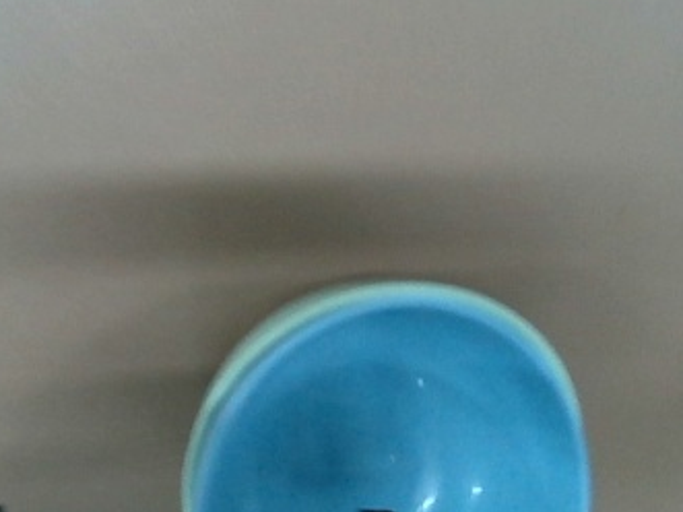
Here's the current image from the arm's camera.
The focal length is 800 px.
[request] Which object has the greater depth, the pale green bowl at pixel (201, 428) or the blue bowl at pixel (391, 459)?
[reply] I think the blue bowl.
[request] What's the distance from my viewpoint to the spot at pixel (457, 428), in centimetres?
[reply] Close to 29 cm.
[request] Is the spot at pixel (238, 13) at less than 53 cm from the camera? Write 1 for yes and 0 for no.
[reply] 1
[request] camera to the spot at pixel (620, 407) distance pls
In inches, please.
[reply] About 14 in.
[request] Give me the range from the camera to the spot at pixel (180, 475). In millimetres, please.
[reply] The spot at pixel (180, 475) sits about 309 mm away.
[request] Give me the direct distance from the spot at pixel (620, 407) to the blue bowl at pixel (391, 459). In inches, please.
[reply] They're about 4 in apart.
